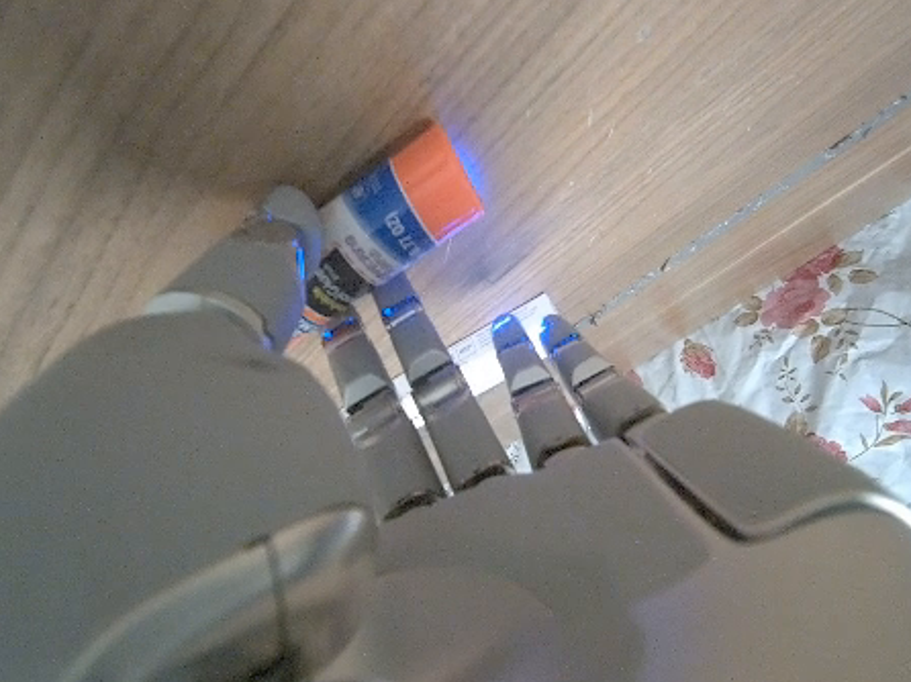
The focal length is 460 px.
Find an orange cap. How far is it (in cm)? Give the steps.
Location: (440, 195)
Opposite edges: (406, 197), (465, 168)
Size in pixels = √((465 − 406)² + (197 − 168)²) = 66 px
Real size ≈ 1.8 cm
Depth = focal length × real size / size in pixels = 460 × 1.8 / 66 = 12.5 cm
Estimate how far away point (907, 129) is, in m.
0.293
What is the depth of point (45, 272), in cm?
12.0
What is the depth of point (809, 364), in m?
0.464
